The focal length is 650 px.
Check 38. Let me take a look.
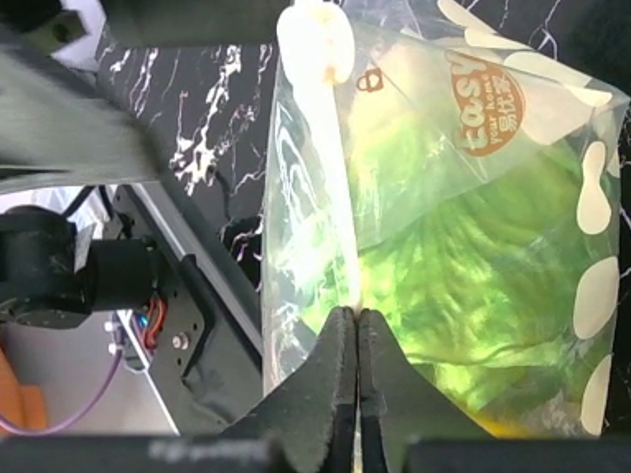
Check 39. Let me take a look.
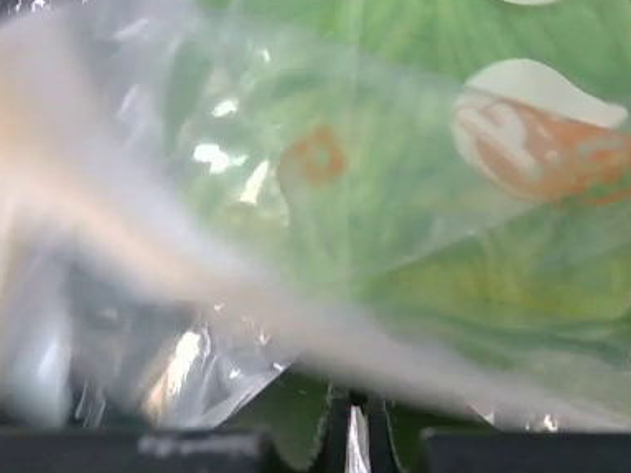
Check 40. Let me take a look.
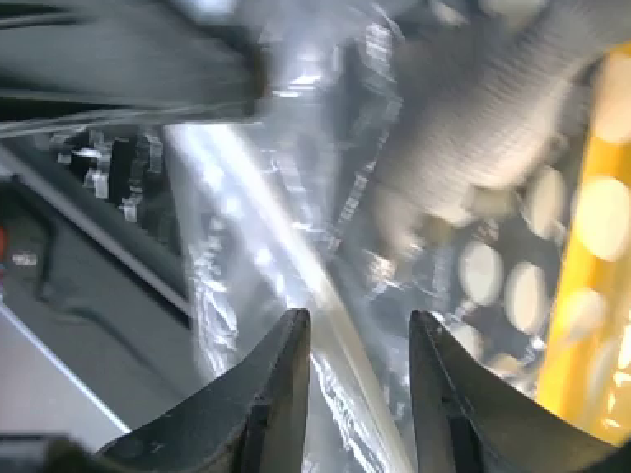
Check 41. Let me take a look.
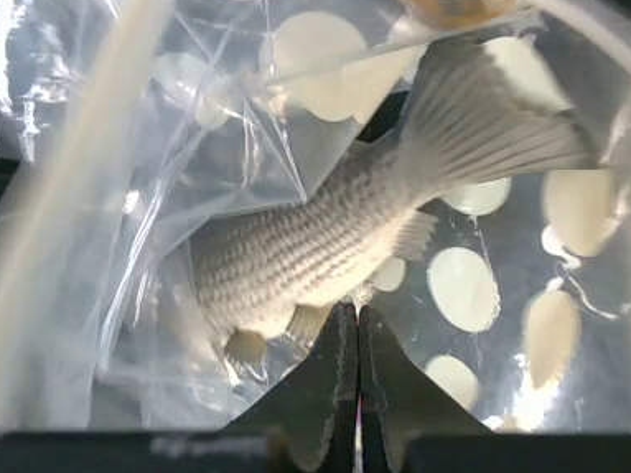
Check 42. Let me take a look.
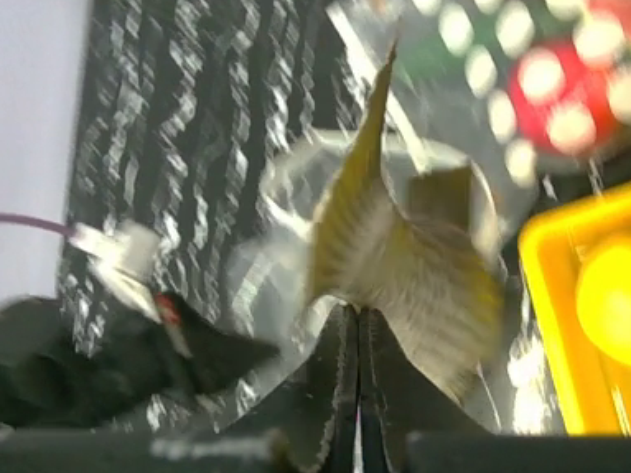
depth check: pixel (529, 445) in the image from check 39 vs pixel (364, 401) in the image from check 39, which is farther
pixel (364, 401) in the image from check 39
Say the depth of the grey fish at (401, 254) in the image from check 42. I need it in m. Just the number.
0.148
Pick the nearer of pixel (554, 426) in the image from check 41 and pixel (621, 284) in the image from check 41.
pixel (621, 284) in the image from check 41
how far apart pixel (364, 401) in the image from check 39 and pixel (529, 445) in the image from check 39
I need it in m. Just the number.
0.063
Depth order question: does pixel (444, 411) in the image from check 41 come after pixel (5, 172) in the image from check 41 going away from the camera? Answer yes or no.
No.
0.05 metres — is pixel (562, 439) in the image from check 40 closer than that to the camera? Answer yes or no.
No.
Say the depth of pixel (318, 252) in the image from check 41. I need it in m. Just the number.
0.213
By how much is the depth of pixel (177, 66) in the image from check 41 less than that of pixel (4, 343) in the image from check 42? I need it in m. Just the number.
0.200
